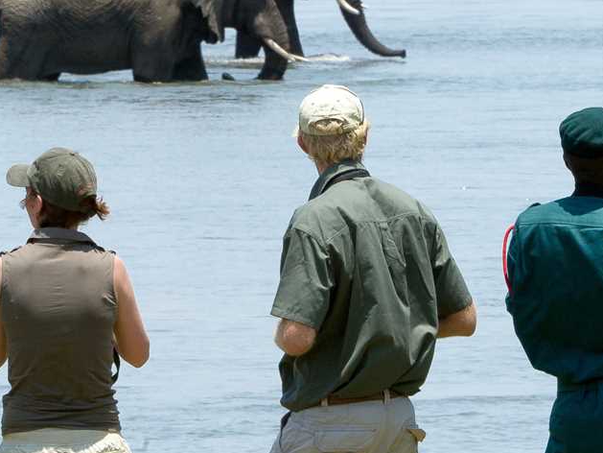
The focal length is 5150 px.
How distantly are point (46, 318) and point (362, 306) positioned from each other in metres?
0.71

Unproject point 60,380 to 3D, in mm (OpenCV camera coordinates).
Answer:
(-544, 348, 11631)

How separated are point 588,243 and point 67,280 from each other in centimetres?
117

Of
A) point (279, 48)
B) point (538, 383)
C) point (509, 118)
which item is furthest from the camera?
point (279, 48)

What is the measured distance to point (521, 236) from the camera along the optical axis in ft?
38.0

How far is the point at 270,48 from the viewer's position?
56883mm

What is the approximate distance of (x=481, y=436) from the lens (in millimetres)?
18156

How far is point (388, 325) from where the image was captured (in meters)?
11.5

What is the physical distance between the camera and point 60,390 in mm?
11639

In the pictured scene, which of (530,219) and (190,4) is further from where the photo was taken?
(190,4)

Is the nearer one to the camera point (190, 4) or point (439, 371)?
point (439, 371)

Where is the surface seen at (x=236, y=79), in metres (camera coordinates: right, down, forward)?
(-0.76, -1.72, 60.06)

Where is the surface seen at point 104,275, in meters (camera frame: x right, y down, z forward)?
(-0.44, 0.11, 11.50)

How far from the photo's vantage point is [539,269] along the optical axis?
37.6 feet

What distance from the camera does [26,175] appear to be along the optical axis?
39.4 ft

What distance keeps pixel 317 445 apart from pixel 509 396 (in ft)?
26.3

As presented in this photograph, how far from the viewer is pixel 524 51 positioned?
213ft

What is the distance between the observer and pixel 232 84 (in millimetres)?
56687

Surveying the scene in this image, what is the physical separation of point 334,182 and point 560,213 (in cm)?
58

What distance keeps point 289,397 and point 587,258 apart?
865 millimetres

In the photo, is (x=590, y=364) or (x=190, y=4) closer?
(x=590, y=364)

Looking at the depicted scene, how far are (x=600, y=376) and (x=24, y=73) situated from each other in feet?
155

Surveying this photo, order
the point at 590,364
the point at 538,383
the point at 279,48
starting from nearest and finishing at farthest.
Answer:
the point at 590,364, the point at 538,383, the point at 279,48
